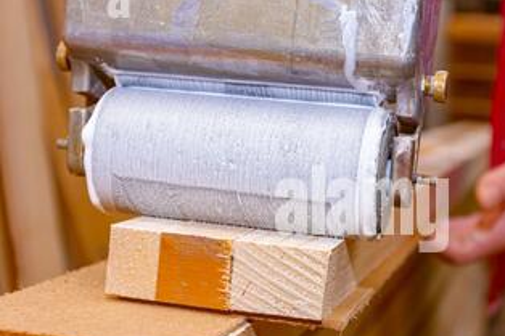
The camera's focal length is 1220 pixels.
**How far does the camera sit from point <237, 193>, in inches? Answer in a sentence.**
Seen from the camera, point <237, 193> lies at a depth of 27.5 in.

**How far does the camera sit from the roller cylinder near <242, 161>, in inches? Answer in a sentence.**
Seen from the camera, the roller cylinder near <242, 161> lies at a depth of 27.3 in.

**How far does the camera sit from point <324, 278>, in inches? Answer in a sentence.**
Seen from the camera, point <324, 278> lies at a depth of 26.8 in.

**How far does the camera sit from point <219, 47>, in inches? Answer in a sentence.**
Seen from the camera, point <219, 47> lies at a depth of 27.2 in.

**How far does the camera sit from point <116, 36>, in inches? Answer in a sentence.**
Seen from the camera, point <116, 36> lies at a depth of 27.5 in.

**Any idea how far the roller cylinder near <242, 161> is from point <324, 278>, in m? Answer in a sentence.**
Point <324, 278> lies at a distance from the roller cylinder near <242, 161> of about 0.082 m.

